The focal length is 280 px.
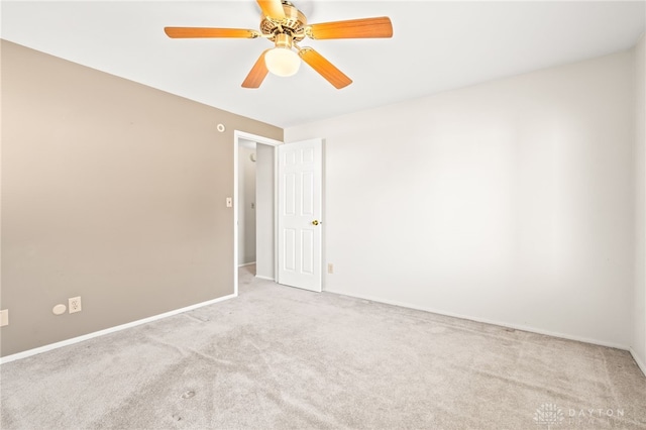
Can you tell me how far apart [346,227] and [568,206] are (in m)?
2.27

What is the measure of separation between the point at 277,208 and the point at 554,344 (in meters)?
3.57

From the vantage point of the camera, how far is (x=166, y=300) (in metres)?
3.01

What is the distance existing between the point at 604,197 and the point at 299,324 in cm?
285

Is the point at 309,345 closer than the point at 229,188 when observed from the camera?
Yes

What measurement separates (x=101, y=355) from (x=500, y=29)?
3799 millimetres

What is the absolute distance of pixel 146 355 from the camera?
2.18m

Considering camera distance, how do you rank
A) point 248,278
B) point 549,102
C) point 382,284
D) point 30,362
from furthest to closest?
1. point 248,278
2. point 382,284
3. point 549,102
4. point 30,362

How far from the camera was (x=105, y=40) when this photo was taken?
6.93ft

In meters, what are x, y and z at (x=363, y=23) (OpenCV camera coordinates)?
(0.22, -1.01, 1.50)

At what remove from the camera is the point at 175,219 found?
10.2 feet

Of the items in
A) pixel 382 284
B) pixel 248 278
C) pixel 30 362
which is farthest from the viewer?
pixel 248 278

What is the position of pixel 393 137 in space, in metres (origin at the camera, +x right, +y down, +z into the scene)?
(0.84, -0.93, 3.40)

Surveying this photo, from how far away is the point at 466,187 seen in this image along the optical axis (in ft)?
9.60

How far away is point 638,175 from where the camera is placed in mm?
2115

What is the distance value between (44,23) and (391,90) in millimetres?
2823

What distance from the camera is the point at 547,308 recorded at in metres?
2.54

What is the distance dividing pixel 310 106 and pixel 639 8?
2.72 m

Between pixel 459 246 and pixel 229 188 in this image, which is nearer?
pixel 459 246

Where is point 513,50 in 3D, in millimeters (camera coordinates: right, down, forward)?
(1507, -1299, 2242)

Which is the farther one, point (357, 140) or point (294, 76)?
point (357, 140)

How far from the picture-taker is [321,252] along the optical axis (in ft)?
12.9

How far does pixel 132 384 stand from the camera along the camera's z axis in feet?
5.99
